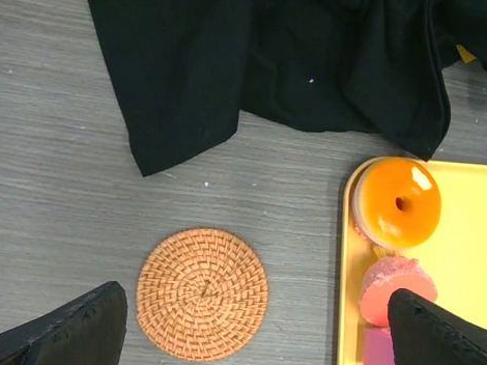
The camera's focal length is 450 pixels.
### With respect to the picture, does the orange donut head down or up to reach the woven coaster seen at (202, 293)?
Down.

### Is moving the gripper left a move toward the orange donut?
No.

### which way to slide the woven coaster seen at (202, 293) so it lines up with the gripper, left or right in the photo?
Right.

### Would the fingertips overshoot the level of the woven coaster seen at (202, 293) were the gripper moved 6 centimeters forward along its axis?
No.

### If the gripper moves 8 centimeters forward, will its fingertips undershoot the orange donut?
Yes.

